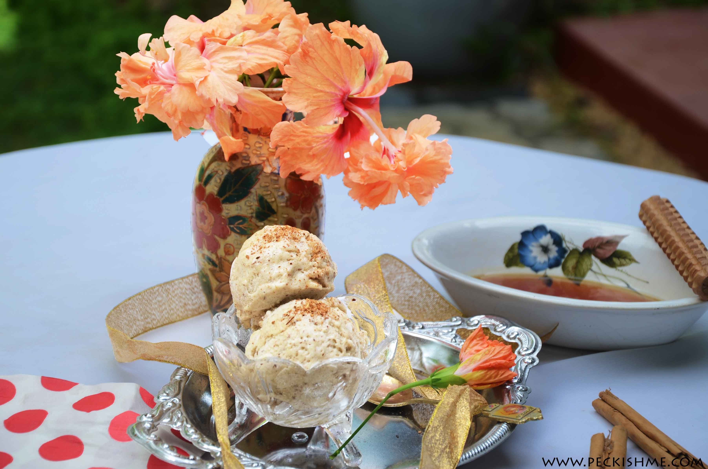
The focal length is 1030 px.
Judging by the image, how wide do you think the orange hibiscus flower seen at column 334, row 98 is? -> Around 4.1 inches
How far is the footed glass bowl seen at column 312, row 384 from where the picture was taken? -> Around 23.7 inches
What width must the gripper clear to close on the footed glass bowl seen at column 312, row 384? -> Around 3.9 inches
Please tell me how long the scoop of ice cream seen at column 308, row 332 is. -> Around 2.7 inches
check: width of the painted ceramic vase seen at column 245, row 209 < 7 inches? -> Yep
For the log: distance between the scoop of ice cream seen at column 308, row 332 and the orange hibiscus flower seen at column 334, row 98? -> Around 6.1 inches
